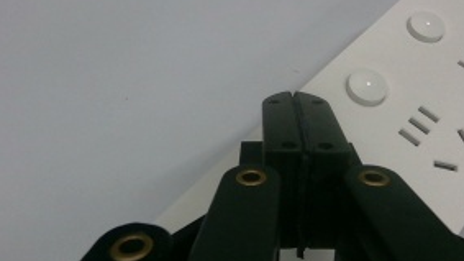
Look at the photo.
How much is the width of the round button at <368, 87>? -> 1.5 cm.
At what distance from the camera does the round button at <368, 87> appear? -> 12.7 cm.
